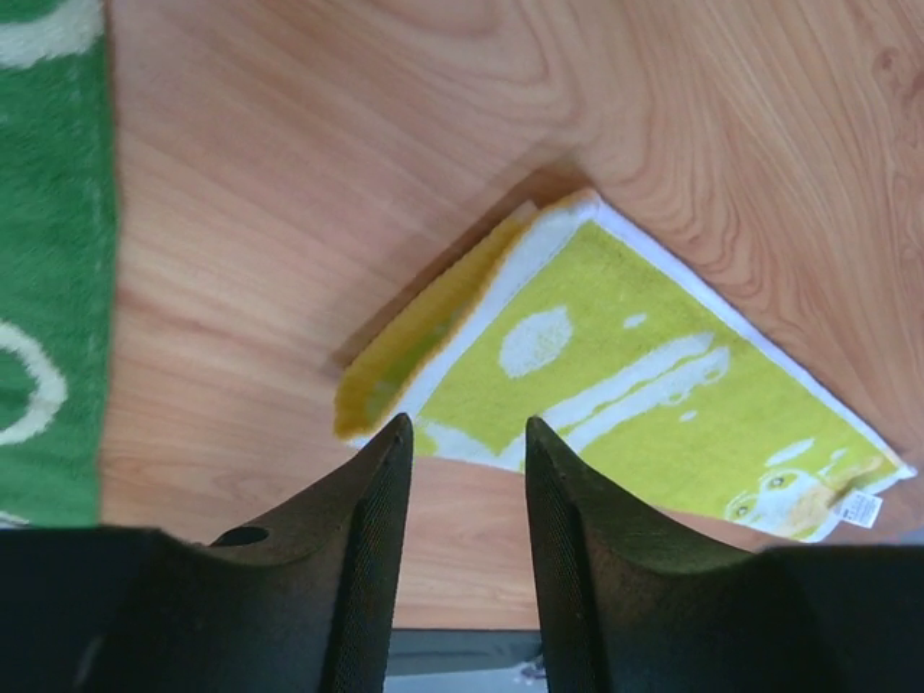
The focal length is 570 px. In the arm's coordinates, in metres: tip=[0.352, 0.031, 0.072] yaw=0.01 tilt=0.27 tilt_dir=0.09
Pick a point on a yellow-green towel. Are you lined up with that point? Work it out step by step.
Yellow-green towel: at (569, 321)
Spot straight below the gripper: (421, 285)
Error right in the picture: about 0.055 m
Error up in the picture: about -0.027 m
Picture right, in the arm's axes = (cos(yaw), sin(yaw)) = (cos(0.01), sin(0.01)) = (1.000, 0.010)
Picture up, in the arm's axes = (-sin(yaw), cos(yaw)) = (-0.010, 1.000)
Move = error right * picture right + error up * picture up = 0.055 * (1.000, 0.010) + (-0.027) * (-0.010, 1.000) = (0.055, -0.026) m
Goal = tip + move = (0.352, 0.031) + (0.055, -0.026) = (0.407, 0.005) m
Distance to move = sqrt(0.055^2 + (-0.026)^2) = 0.061 m
Lined up (within 0.02 m)? 0.061 >= 0.02, so no
